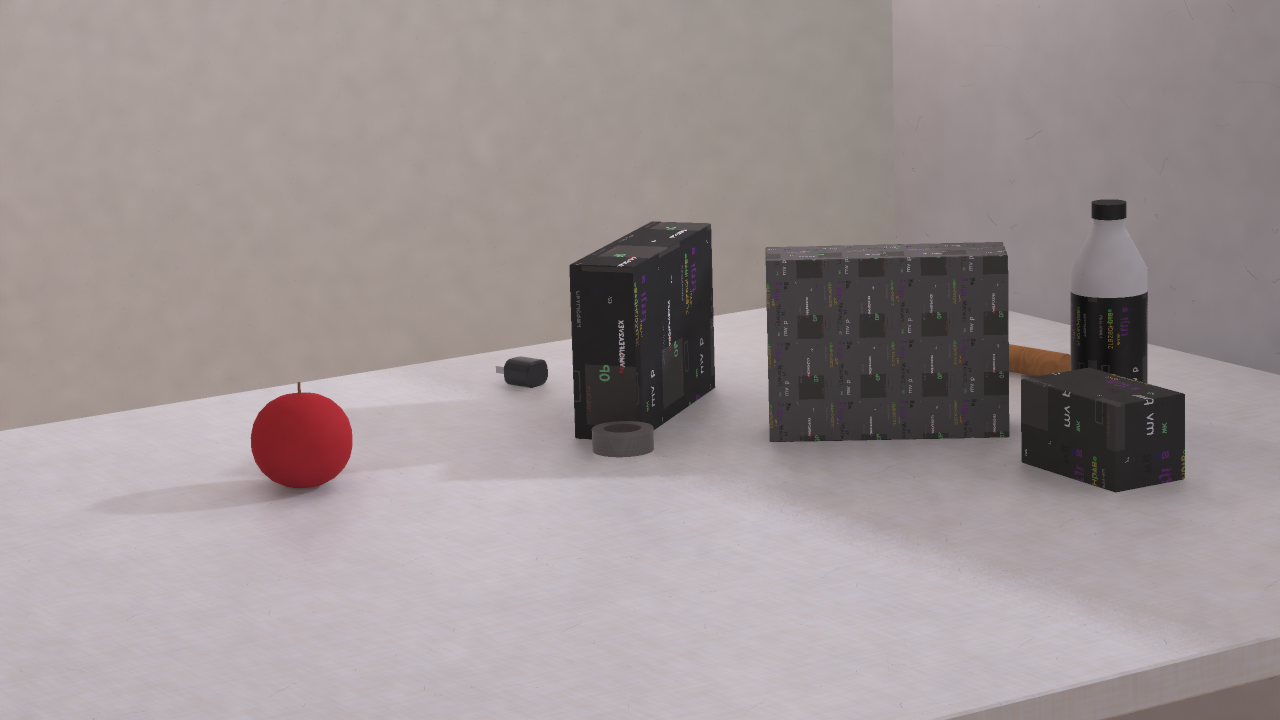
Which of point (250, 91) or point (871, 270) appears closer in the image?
point (871, 270)

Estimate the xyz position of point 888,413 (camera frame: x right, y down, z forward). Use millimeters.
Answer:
(211, 46, 2945)

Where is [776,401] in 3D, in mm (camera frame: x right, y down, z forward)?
(116, 35, 2946)

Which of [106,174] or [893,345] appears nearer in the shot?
[893,345]

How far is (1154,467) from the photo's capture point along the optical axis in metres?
2.770

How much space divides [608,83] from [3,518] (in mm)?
3284

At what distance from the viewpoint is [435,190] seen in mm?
5782

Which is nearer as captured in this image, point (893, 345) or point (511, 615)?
point (511, 615)

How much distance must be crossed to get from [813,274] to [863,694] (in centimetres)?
71.8

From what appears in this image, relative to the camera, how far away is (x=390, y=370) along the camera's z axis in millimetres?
3280

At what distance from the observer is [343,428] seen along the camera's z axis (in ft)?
9.278

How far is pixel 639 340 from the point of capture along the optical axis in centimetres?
296.1

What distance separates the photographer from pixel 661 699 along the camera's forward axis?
2.268 m

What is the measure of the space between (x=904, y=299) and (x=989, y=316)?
0.073 m

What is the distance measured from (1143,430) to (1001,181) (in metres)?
0.732

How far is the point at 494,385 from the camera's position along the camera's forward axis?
126.12 inches

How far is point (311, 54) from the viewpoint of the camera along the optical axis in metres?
5.590
